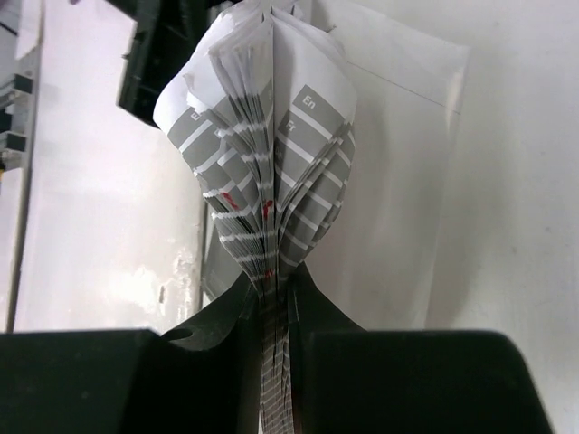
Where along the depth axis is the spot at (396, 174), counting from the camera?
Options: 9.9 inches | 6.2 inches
9.9 inches
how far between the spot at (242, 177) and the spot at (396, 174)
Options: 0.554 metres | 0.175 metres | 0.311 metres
0.175 metres
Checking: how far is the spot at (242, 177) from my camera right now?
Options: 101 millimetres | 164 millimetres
101 millimetres
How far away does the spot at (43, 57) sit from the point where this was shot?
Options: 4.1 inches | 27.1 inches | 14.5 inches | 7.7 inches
27.1 inches
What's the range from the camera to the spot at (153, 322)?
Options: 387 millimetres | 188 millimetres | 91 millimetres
387 millimetres
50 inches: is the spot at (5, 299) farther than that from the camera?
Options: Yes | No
No
